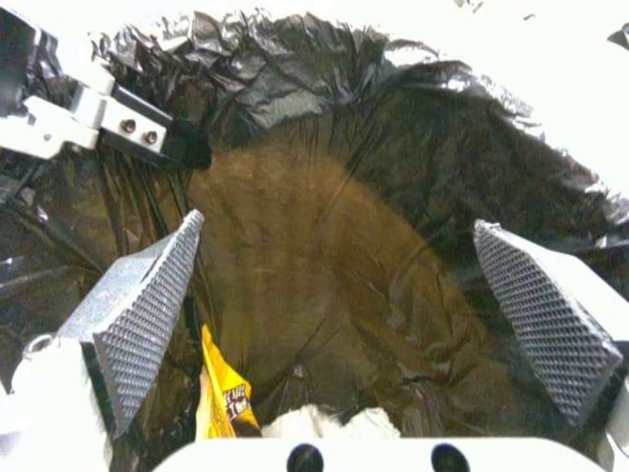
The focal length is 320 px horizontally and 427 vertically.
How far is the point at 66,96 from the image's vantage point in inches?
5.32

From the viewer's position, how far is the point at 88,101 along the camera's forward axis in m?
0.136

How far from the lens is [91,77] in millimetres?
133

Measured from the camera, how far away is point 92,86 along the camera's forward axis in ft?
0.441

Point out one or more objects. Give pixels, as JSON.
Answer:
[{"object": "yellow snack wrapper", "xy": [223, 392]}, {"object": "brown paper bag", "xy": [307, 261]}]
